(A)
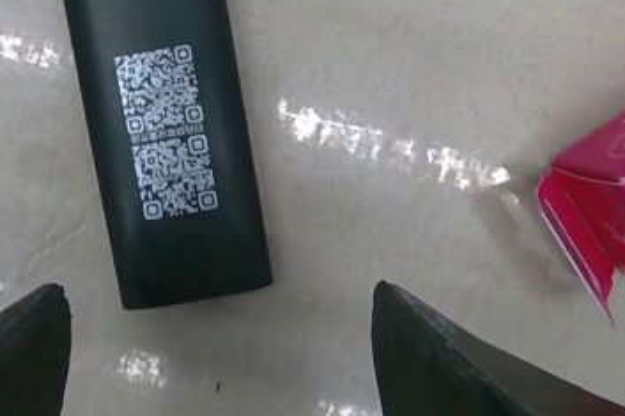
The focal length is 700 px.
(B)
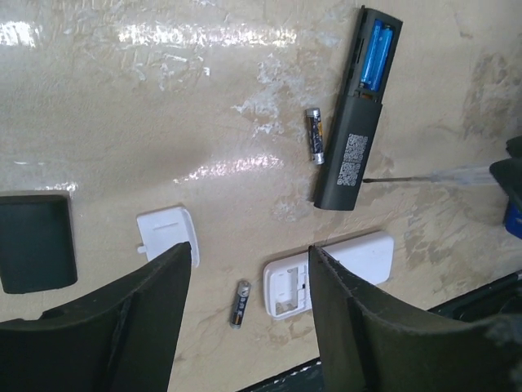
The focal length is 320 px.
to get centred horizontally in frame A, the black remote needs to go right.
